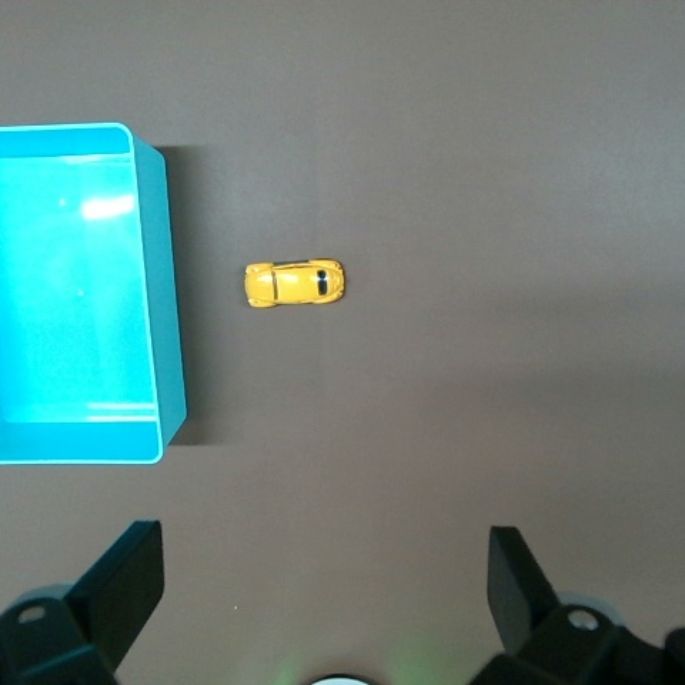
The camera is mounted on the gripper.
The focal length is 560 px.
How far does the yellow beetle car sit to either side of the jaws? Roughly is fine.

left 39 millimeters

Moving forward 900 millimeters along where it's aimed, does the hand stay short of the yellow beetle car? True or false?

false

